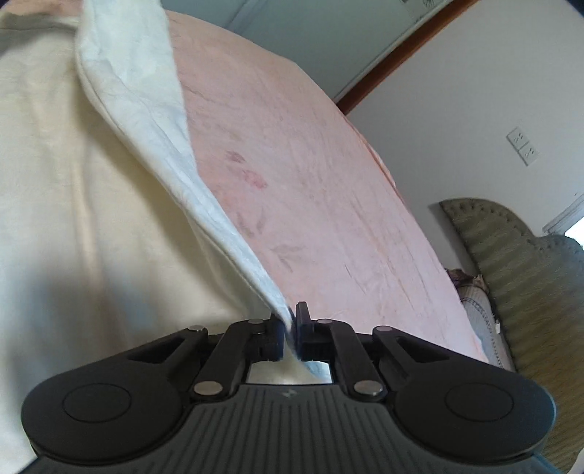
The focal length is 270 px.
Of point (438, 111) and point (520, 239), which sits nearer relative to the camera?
point (520, 239)

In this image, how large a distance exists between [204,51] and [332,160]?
0.871 feet

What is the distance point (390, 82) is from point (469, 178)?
0.702 meters

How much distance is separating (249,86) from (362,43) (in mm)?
1111

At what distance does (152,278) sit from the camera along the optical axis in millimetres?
120

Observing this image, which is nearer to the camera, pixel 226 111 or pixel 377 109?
pixel 226 111

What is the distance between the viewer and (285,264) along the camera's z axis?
219 millimetres

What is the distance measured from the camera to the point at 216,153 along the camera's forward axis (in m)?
0.234

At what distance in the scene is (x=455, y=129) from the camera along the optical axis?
1.099m

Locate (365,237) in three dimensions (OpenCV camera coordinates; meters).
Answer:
(0.091, -0.012, 0.334)

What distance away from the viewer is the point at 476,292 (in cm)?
88.1

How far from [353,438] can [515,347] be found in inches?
56.95

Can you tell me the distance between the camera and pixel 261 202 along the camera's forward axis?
238mm

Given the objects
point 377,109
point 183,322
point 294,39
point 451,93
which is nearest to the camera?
point 183,322

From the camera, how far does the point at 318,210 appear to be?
29.2 centimetres

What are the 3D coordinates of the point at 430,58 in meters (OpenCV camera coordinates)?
(0.759, -1.044, 1.096)

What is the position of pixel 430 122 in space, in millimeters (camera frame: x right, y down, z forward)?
(713, -649, 1184)

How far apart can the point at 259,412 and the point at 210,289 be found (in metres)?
0.091

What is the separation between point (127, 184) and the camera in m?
0.131

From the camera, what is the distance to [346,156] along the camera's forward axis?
44.0 cm

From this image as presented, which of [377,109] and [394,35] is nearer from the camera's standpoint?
[394,35]

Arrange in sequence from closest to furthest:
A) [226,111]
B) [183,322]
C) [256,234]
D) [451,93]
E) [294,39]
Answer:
[183,322], [256,234], [226,111], [294,39], [451,93]

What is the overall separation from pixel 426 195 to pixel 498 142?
1.596ft
